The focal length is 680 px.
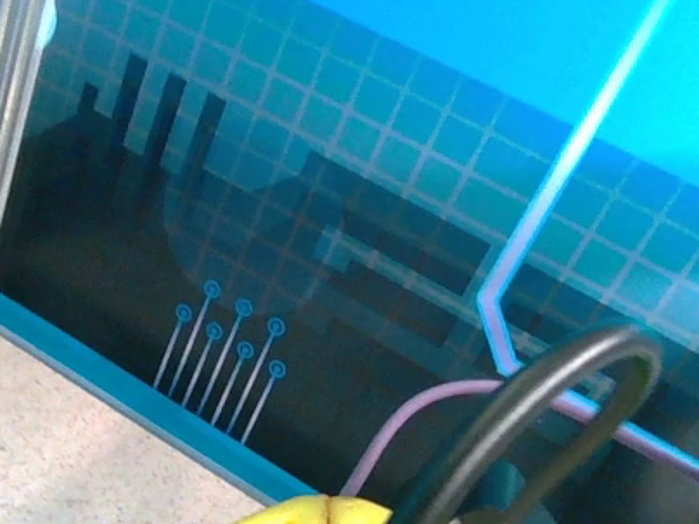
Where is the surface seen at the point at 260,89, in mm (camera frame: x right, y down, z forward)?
(-78, -149, 586)

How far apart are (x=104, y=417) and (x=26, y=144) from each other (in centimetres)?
28.9

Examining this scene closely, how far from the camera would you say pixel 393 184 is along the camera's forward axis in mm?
572

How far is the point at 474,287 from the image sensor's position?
0.572 m

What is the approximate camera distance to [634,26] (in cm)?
49.4

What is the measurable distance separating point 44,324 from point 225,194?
0.273 meters

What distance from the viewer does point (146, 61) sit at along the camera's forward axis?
61.2 cm

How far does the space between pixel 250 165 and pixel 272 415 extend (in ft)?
0.807

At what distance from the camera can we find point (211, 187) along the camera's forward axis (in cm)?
62.2

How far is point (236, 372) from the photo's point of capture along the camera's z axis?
0.662m

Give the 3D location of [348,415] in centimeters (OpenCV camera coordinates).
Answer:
(-0.1, 14.6, 63.5)

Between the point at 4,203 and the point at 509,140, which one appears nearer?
the point at 509,140

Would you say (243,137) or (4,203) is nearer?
(243,137)

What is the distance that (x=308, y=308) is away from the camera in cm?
62.2

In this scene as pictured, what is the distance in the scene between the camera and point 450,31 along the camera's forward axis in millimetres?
530

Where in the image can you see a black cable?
[526,412]

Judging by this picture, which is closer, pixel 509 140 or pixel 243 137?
pixel 509 140

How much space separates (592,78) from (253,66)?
27.4 centimetres
